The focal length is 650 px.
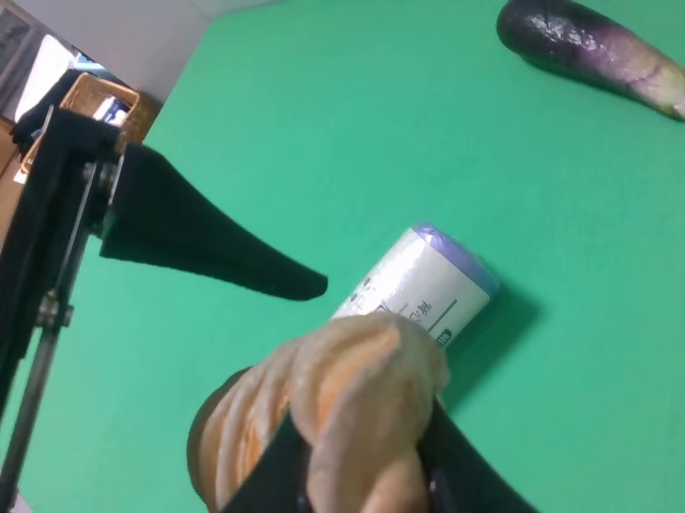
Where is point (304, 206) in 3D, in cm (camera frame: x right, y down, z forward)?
(-3.4, -4.5, 56.3)

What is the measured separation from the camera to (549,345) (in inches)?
14.58

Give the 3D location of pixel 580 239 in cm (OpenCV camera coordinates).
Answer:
(14.1, -1.1, 39.0)

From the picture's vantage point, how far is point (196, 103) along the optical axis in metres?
0.780

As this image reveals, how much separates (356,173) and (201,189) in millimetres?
211

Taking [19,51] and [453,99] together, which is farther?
[19,51]

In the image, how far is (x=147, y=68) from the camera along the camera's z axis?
1119mm

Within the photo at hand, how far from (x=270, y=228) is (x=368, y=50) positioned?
0.635ft

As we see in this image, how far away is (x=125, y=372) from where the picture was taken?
60.7 cm

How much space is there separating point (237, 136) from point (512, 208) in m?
0.354

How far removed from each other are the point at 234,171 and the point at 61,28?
64.2 cm

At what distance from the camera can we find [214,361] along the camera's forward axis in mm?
537

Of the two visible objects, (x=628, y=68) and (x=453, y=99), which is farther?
(x=453, y=99)

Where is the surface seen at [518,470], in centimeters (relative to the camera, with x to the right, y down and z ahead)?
(9.3, 11.3, 34.9)

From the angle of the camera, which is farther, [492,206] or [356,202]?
[356,202]

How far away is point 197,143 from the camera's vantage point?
2.402 feet

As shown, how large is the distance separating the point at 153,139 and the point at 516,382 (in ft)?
1.934

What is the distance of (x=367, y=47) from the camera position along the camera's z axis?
617 millimetres

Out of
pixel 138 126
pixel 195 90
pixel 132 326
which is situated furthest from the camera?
pixel 138 126

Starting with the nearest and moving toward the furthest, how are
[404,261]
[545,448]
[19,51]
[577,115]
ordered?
1. [545,448]
2. [404,261]
3. [577,115]
4. [19,51]

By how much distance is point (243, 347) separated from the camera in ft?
1.723

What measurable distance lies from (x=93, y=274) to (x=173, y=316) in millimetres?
184

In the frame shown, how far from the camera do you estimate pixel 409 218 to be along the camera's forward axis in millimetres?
481
